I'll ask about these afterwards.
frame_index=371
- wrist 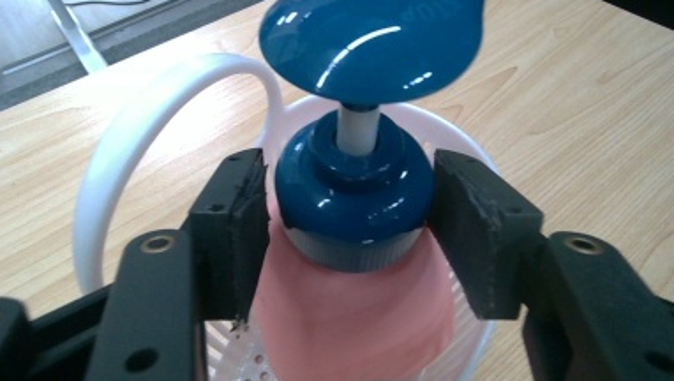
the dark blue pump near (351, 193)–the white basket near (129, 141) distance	2.0 inches
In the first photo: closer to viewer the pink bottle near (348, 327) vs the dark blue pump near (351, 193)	The dark blue pump
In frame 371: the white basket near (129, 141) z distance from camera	3.3 inches
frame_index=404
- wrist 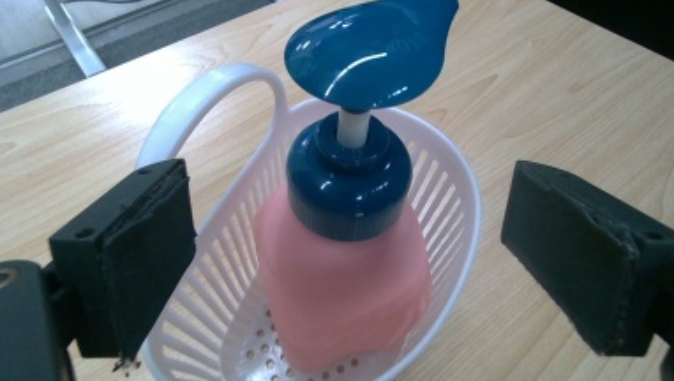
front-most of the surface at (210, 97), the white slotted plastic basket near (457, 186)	The surface at (210, 97)
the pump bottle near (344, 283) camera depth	4.9 inches
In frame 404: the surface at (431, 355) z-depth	8.2 inches
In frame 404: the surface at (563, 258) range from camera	3.2 inches
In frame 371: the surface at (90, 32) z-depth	54.9 inches
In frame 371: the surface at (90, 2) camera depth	59.3 inches
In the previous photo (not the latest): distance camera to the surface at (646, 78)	12.3 inches
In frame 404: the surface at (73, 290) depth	2.5 inches
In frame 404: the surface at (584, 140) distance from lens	12.0 inches
